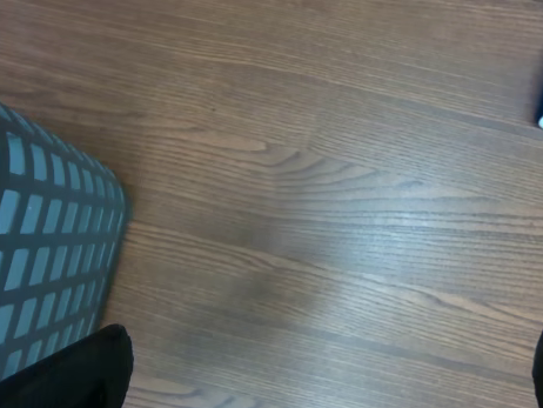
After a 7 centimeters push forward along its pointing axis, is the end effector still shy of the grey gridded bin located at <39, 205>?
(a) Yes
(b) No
a
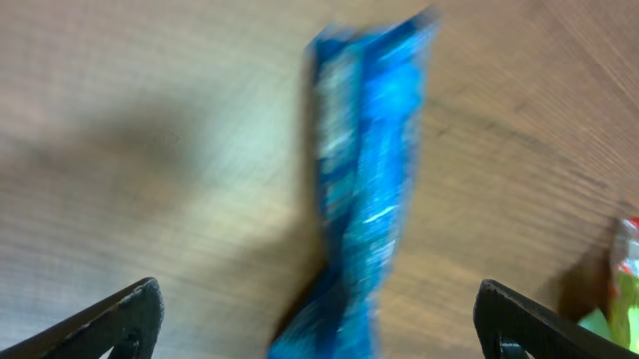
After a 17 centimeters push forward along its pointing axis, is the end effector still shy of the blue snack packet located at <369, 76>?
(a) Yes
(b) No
b
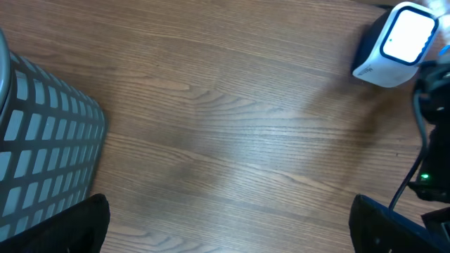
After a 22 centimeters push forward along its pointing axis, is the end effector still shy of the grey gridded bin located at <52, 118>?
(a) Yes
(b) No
b
